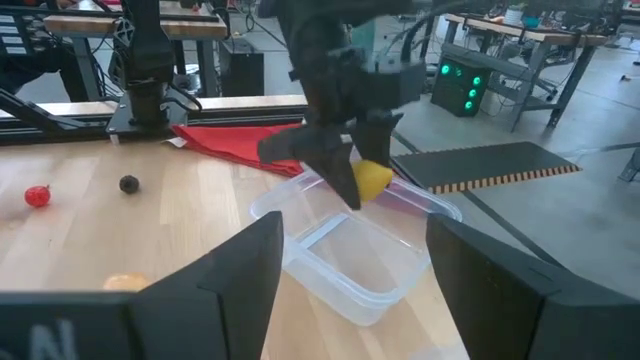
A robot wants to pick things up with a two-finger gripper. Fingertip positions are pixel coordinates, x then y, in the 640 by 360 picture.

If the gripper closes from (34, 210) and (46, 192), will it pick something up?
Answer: Yes

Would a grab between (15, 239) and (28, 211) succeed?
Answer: No

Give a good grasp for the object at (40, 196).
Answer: [[17, 208], [62, 194]]

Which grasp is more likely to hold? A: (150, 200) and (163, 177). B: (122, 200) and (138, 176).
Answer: B

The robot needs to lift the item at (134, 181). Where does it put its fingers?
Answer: [[106, 195], [152, 179]]

